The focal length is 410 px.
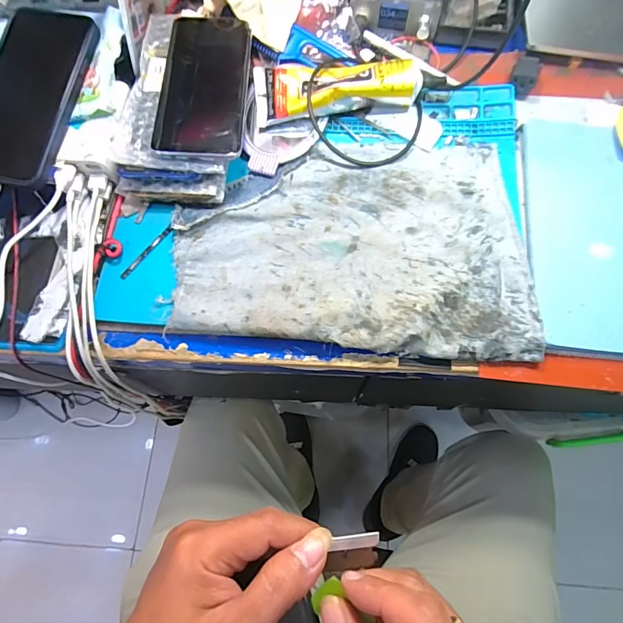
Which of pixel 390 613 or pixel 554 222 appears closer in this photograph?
pixel 390 613

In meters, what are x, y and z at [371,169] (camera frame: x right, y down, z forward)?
(0.053, -0.124, 0.358)

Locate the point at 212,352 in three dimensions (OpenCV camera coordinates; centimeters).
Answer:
(-8.0, 3.3, 32.9)

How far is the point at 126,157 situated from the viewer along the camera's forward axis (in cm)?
33.6

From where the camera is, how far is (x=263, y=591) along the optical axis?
0.661ft

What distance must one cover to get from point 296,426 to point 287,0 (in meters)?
0.850

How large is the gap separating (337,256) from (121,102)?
24.1cm

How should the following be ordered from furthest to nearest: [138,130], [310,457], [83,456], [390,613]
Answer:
[83,456], [310,457], [138,130], [390,613]

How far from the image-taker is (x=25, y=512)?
112.9cm

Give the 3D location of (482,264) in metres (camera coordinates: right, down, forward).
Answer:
(0.137, -0.038, 0.330)

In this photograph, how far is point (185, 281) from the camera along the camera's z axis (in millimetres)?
334

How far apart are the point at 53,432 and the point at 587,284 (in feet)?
4.367

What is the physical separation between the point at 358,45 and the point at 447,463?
535mm

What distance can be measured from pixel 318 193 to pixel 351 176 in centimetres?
3.2

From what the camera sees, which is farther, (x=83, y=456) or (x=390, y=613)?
(x=83, y=456)

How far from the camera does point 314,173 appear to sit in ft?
1.189

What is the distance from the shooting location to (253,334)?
1.044ft

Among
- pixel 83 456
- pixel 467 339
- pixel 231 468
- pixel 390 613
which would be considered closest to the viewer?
pixel 390 613

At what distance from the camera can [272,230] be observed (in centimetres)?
35.1

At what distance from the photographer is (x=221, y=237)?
349mm

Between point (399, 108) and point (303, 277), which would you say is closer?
point (303, 277)

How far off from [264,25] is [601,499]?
1307mm

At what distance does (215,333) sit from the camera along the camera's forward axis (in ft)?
1.053
